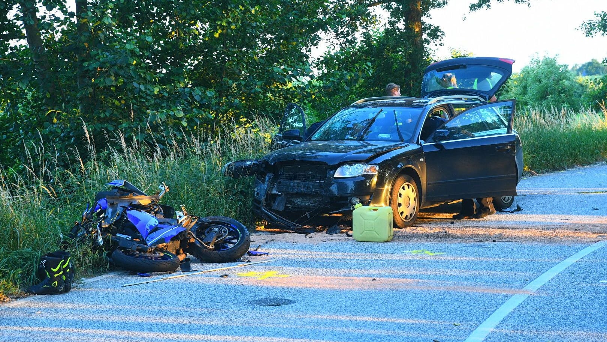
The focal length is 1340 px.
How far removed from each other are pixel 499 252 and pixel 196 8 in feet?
47.8

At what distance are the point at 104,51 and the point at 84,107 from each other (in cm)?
160

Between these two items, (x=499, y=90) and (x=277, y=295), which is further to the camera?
(x=499, y=90)

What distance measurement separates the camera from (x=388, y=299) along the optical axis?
36.6 feet

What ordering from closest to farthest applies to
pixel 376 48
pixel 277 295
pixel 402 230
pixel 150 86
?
pixel 277 295 → pixel 402 230 → pixel 150 86 → pixel 376 48

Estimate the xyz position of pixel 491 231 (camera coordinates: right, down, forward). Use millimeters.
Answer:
(2549, 823, 18156)

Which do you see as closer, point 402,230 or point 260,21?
point 402,230

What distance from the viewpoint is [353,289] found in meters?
12.0

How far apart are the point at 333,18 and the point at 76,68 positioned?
9.33 metres

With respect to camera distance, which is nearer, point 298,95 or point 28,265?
point 28,265

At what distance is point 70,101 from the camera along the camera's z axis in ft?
87.5

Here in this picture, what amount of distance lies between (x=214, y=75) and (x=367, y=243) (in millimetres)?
14217

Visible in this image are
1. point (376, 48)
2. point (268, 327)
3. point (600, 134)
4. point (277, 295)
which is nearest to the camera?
point (268, 327)

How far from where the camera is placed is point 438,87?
28.5 metres

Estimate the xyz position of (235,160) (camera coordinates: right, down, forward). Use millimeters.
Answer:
(-1158, -185, 22797)

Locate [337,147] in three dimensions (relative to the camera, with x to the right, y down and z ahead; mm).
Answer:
(487, -330, 19016)

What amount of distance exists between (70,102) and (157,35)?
3.43 m

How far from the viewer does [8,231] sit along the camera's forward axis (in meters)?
13.5

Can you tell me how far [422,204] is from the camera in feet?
64.1

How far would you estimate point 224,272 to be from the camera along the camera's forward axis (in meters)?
14.0

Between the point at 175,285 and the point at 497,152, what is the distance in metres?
9.04

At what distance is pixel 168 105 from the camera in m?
25.8

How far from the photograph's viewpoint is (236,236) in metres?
15.4
